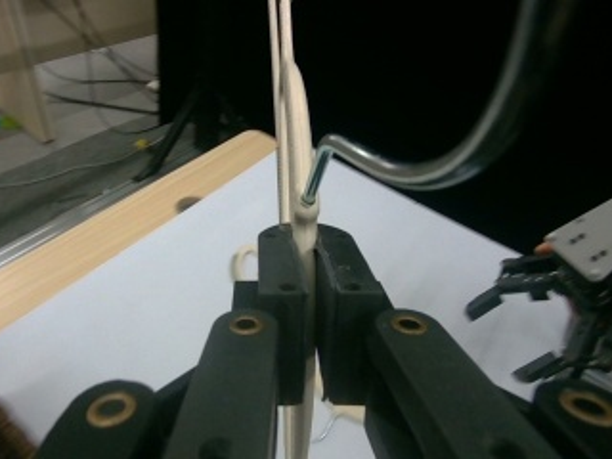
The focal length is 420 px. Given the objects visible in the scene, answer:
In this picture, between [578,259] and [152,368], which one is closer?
[578,259]

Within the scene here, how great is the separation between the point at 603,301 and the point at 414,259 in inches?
9.74

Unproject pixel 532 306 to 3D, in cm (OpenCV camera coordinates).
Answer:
(30.1, 10.4, 58.2)

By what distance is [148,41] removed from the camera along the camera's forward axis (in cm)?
210.7

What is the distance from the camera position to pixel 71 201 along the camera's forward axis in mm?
1431

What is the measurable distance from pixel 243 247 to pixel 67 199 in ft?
3.877

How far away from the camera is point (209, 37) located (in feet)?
4.450

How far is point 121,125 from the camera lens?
1.804 m

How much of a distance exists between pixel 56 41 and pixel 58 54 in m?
0.049

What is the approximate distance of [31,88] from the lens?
1469 mm

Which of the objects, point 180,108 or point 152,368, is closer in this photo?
point 152,368

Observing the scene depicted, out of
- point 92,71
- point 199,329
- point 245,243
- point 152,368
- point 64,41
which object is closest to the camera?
point 152,368

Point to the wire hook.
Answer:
[398, 174]

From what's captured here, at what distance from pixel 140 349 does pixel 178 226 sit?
18.8 centimetres

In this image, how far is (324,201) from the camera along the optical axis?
0.657 meters

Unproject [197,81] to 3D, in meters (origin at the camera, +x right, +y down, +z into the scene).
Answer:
(-0.393, -0.538, 1.472)

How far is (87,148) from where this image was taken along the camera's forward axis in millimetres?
1648

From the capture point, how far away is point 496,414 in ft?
0.184
